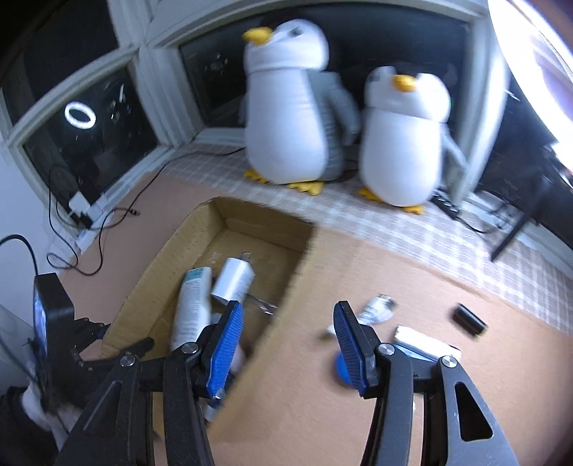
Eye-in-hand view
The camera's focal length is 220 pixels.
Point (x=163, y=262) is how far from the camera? Point (x=163, y=262) sits about 24.6 cm away.
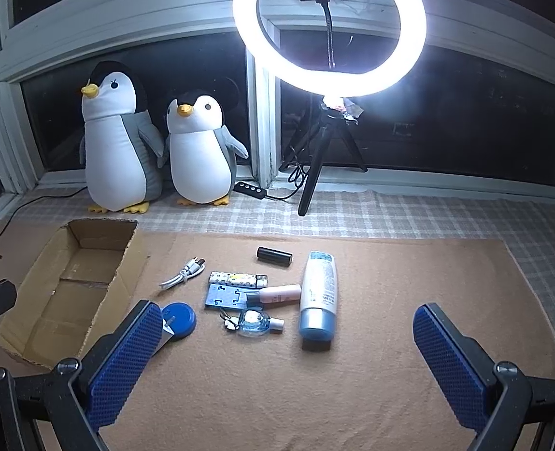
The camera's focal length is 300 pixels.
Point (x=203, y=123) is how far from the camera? Point (x=203, y=123) sits about 47.6 cm away.
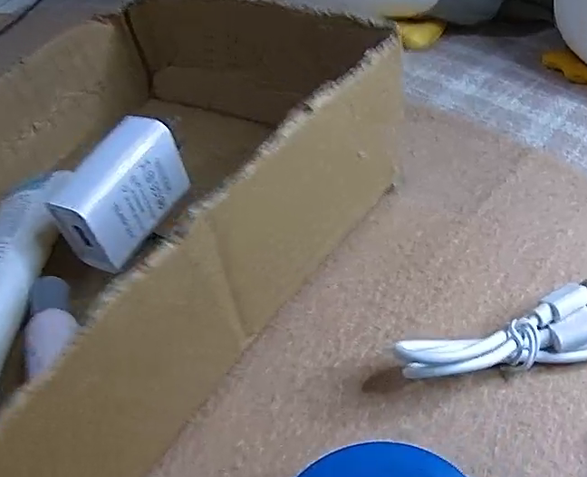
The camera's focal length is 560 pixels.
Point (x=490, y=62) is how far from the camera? Point (x=490, y=62) sits about 29.7 cm away.
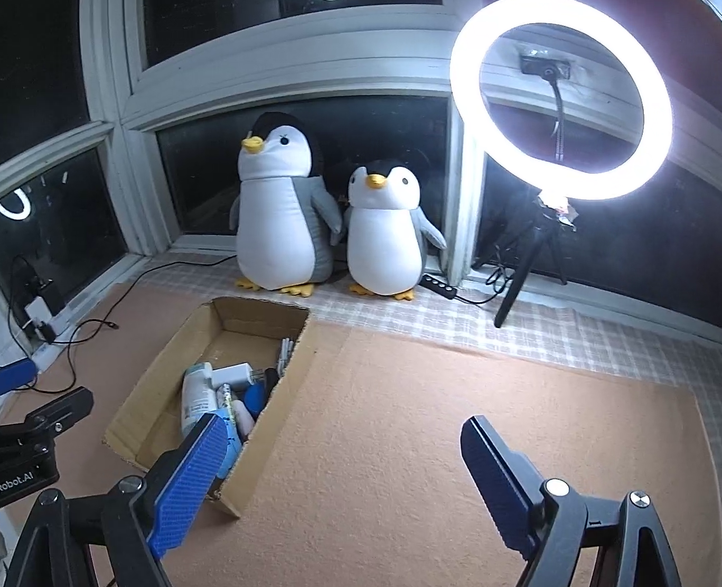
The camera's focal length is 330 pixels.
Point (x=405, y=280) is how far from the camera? Point (x=405, y=280) sits about 50.2 cm away.
